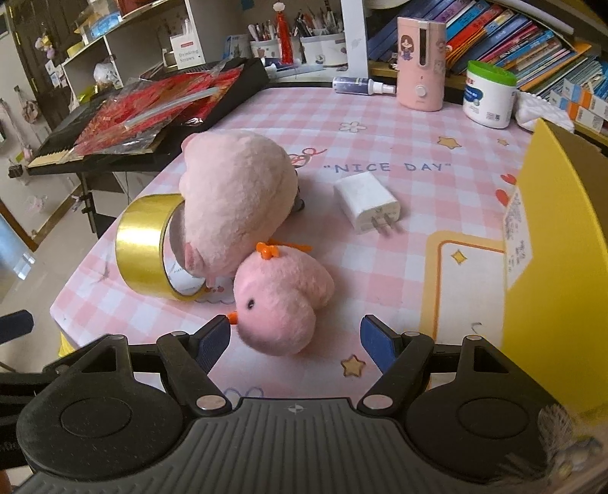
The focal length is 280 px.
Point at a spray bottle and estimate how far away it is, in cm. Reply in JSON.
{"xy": [361, 86], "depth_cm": 46.0}
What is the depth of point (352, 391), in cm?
16.7
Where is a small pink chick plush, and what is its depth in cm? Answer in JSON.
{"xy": [279, 300], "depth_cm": 15.5}
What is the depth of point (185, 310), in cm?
22.5
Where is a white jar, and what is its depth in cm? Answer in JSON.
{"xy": [488, 95], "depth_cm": 32.5}
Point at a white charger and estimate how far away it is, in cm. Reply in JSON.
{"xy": [367, 207], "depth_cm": 23.4}
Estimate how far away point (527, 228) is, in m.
0.166
